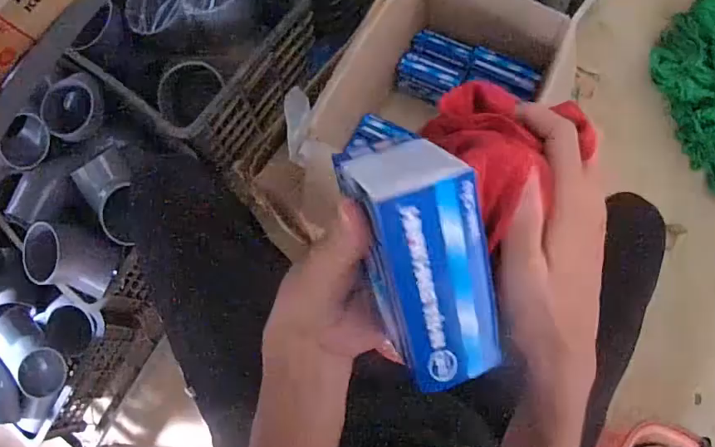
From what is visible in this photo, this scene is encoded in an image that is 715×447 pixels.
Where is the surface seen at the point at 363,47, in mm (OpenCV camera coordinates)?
(7, -230, 644)

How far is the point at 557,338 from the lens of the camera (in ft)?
0.789

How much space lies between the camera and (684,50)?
1.110 m

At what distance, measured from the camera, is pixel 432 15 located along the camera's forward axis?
74.4 centimetres

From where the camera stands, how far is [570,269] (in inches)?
9.58

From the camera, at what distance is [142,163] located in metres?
0.768

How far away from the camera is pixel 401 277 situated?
198 mm

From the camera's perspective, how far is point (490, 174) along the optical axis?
0.209 m

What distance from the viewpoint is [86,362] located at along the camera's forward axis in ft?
2.711

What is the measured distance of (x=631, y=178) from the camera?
1149 mm

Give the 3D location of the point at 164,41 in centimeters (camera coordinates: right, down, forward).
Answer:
(-34.4, -32.5, 82.7)

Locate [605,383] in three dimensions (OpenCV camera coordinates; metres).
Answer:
(0.273, 0.175, 0.499)
